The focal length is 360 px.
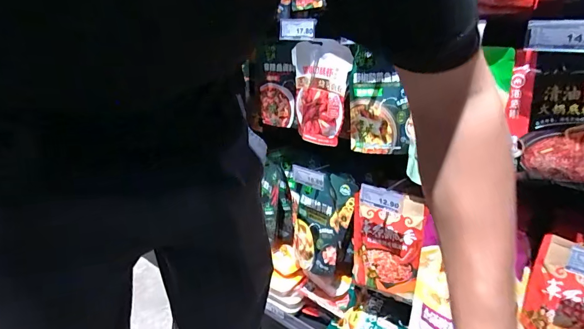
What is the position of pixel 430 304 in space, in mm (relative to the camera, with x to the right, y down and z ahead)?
(309, 311, 809)

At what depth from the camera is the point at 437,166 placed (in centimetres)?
32.1

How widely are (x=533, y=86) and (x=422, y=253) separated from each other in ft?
1.363

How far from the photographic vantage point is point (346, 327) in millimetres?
968

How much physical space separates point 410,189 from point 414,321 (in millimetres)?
306

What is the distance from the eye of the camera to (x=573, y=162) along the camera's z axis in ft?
2.020

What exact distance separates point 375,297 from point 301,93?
23.07 inches

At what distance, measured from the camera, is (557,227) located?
703 millimetres

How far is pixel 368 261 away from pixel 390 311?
172 mm

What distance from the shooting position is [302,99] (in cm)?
96.8

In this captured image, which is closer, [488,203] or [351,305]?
[488,203]

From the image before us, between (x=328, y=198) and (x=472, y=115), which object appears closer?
(x=472, y=115)

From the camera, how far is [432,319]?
0.798 m

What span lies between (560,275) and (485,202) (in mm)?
550

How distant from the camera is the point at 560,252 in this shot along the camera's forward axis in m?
0.678

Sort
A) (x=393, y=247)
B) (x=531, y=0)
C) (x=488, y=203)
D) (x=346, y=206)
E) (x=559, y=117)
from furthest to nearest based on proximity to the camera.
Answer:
1. (x=346, y=206)
2. (x=393, y=247)
3. (x=559, y=117)
4. (x=531, y=0)
5. (x=488, y=203)

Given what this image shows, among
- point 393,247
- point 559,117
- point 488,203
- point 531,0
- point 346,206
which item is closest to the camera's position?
point 488,203

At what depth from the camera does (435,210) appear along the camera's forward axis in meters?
0.327

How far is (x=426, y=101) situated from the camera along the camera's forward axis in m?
0.319

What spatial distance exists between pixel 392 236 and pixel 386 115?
28.5 centimetres

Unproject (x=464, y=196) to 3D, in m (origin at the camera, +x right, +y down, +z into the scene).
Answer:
(0.144, 0.027, 0.303)

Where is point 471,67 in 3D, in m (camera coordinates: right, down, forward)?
(0.142, -0.076, 0.287)

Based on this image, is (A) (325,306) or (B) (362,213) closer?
(B) (362,213)
